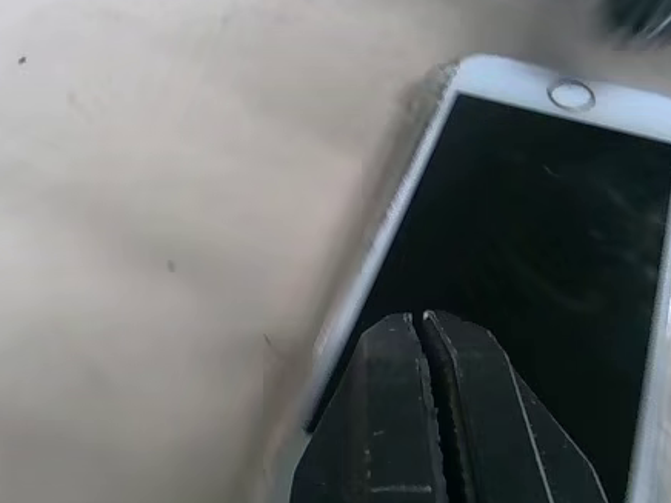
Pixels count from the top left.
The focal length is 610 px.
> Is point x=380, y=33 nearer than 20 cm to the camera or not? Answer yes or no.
Yes.
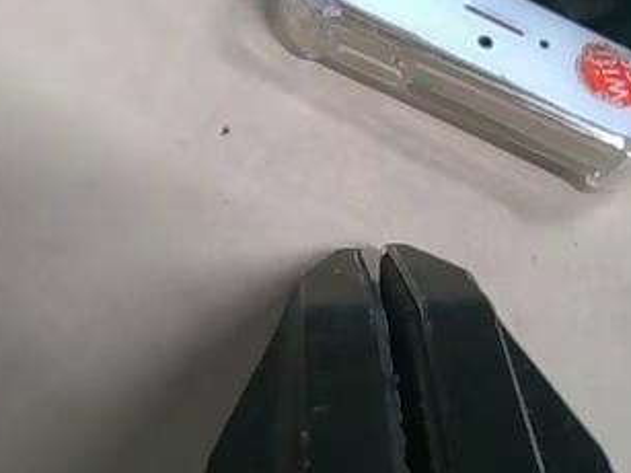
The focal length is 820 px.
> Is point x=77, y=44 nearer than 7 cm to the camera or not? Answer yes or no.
No.
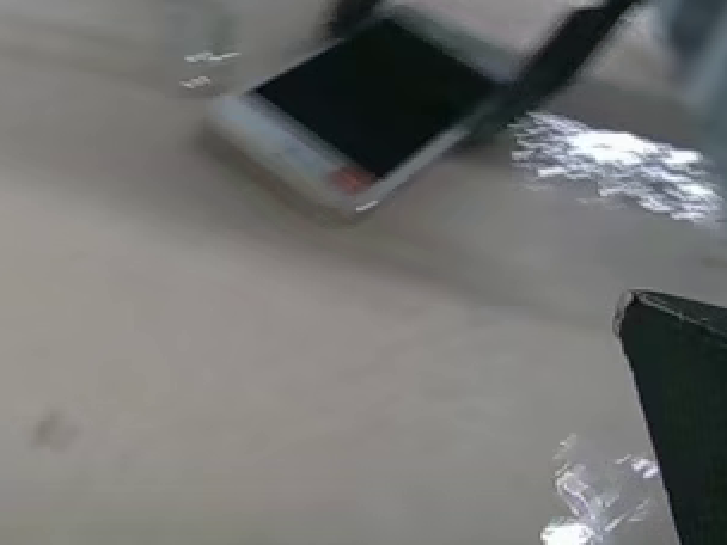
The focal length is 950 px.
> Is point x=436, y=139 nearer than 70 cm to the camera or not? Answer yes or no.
Yes.
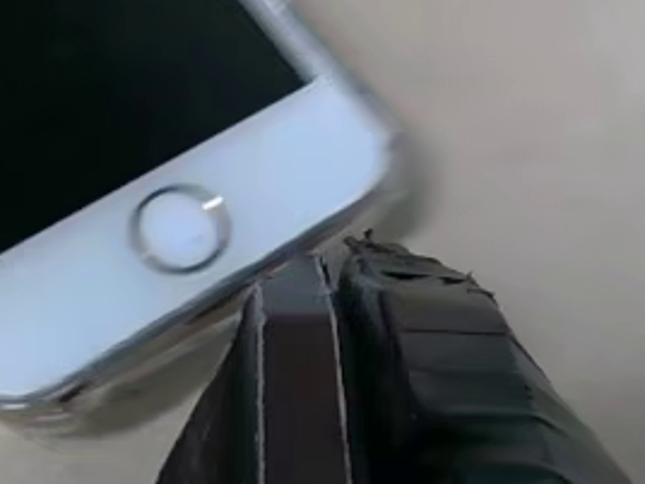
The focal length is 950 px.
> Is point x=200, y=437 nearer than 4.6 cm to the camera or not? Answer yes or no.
No.
